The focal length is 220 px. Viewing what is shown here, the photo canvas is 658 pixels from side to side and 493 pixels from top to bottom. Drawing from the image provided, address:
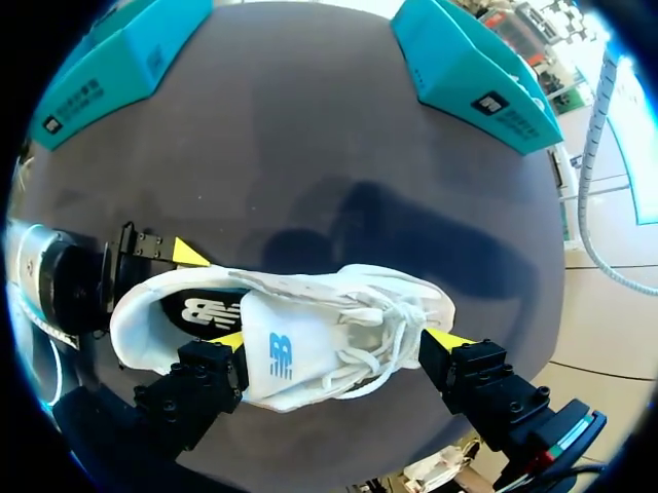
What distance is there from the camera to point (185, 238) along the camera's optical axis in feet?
0.573

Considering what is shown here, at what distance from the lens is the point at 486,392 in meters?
0.048

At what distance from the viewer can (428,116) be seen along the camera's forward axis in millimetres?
268

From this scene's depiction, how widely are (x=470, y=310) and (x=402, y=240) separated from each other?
0.161 meters

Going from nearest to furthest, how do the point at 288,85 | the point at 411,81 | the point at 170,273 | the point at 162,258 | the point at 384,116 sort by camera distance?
the point at 170,273
the point at 162,258
the point at 288,85
the point at 384,116
the point at 411,81

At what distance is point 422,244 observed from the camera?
0.823 feet

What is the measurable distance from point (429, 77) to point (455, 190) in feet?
0.603

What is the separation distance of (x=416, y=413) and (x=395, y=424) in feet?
0.123

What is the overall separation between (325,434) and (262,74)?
0.477 meters

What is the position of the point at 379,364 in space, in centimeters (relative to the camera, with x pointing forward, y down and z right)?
(12.9, 7.4, 2.4)

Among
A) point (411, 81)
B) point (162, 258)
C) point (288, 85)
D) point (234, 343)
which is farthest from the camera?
point (411, 81)

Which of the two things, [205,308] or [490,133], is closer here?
[205,308]

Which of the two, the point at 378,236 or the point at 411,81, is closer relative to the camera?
the point at 378,236

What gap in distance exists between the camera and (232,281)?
0.371ft

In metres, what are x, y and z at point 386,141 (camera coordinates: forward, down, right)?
(0.243, -0.140, 0.053)

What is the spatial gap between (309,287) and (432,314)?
4.64 inches

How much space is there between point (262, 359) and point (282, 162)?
0.187 m

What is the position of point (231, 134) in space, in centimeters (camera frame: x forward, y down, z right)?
(18.9, -13.1, -12.3)

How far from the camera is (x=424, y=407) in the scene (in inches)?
9.77

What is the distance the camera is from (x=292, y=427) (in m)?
0.195

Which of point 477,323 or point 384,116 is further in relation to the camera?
point 477,323

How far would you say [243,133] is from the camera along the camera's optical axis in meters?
0.193

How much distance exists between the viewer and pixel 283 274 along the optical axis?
0.668 ft
